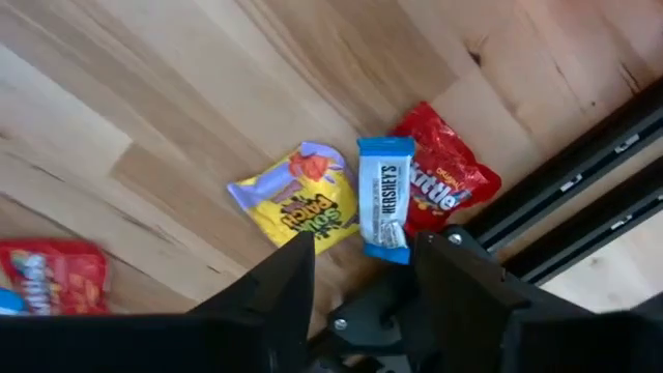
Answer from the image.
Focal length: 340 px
For my lab report, what is the width of the yellow Sour Patch bag? Answer: 7 centimeters
